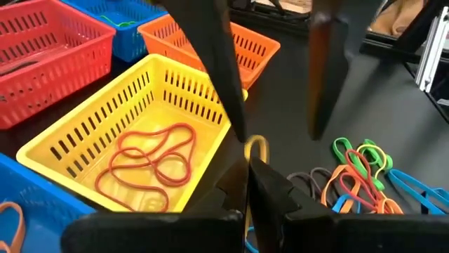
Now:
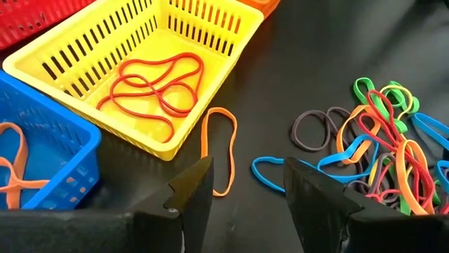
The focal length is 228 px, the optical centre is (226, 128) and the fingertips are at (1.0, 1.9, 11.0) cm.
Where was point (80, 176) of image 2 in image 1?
out of view
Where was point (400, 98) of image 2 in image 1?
[375, 155]
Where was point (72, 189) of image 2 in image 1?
out of view
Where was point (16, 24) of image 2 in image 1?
[26, 104]
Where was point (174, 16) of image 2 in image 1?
[169, 91]
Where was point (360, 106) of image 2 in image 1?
[341, 166]
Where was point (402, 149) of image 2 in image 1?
[381, 207]
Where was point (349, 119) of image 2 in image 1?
[331, 179]
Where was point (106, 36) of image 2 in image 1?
[109, 115]
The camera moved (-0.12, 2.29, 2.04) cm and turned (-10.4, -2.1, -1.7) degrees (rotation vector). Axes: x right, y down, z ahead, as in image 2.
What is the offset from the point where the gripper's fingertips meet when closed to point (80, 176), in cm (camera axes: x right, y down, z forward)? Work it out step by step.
In image 1: out of view, so can't triangulate
Estimated depth ≈ 12.9 cm
Right of the camera = (x - centre x) × depth / focal length = (80 - 226) × 12.9 / 228 = -8.3 cm
Down from the camera = (y - centre y) × depth / focal length = (176 - 128) × 12.9 / 228 = 2.7 cm
Offset = (right, down, depth) - fingertips = (-8.3, 2.7, 12.9) - (1.0, 1.9, 11.0) = (-9.3, 0.8, 1.9) cm
Between the fingers? no
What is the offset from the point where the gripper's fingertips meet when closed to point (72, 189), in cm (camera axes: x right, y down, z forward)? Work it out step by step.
In image 1: out of view, so can't triangulate
Estimated depth ≈ 12.9 cm
Right of the camera = (x - centre x) × depth / focal length = (72 - 226) × 12.9 / 228 = -8.7 cm
Down from the camera = (y - centre y) × depth / focal length = (189 - 128) × 12.9 / 228 = 3.5 cm
Offset = (right, down, depth) - fingertips = (-8.7, 3.5, 12.9) - (1.0, 1.9, 11.0) = (-9.7, 1.6, 1.9) cm
Between the fingers? no
